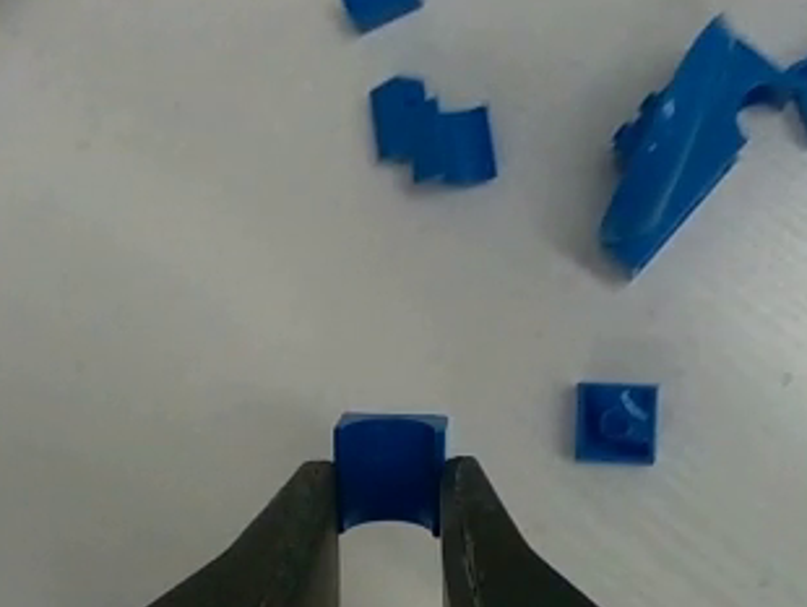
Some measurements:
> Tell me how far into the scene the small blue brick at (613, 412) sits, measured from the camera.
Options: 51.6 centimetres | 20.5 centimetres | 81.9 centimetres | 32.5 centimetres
20.5 centimetres
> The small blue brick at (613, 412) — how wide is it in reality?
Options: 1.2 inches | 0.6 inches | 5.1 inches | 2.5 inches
0.6 inches
